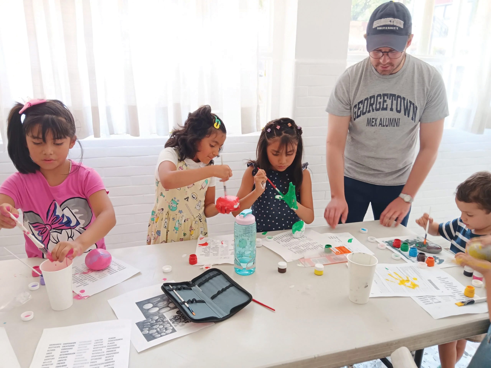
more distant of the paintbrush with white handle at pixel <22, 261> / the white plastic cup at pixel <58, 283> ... paintbrush with white handle
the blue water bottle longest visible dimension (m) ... 0.2
